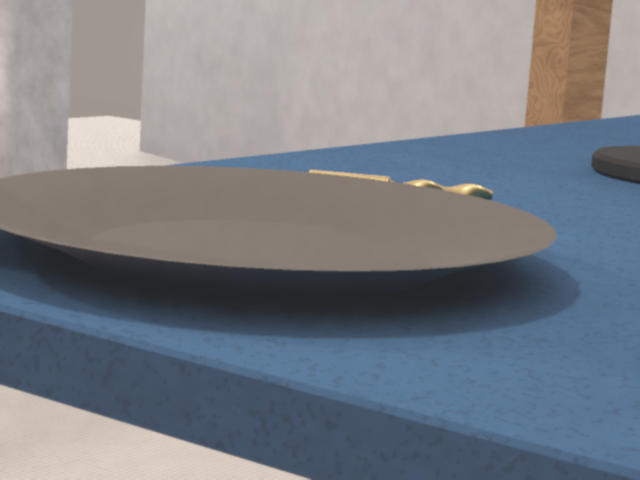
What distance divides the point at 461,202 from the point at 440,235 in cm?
3.8

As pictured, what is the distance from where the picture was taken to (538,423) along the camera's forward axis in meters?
0.42

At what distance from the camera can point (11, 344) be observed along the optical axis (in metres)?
0.52

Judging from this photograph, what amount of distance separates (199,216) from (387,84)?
12.735 ft

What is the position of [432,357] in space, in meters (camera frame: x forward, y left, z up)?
(0.487, -0.038, -0.039)

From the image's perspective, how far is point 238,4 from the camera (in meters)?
5.17

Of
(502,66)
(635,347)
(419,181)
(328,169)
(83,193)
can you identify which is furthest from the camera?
(502,66)

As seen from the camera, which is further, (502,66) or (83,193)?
(502,66)

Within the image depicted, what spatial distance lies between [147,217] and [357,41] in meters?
4.02

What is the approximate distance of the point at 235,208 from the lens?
2.340 ft

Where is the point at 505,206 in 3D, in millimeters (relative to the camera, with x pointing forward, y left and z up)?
(680, -87, 16)

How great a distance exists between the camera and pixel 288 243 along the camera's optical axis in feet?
2.14

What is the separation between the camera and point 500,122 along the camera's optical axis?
4155 millimetres

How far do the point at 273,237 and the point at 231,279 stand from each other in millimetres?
132

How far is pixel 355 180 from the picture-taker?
74.1 centimetres

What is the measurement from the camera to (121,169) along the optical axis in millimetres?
724

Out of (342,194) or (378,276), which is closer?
(378,276)

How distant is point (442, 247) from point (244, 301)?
0.13 metres

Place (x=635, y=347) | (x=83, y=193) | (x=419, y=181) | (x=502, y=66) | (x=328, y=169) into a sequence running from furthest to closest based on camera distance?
1. (x=502, y=66)
2. (x=328, y=169)
3. (x=419, y=181)
4. (x=83, y=193)
5. (x=635, y=347)

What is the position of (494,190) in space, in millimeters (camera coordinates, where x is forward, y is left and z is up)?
(890, -107, 30)

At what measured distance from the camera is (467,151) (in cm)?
108.5

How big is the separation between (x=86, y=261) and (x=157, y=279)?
36 millimetres

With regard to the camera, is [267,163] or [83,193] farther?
[267,163]
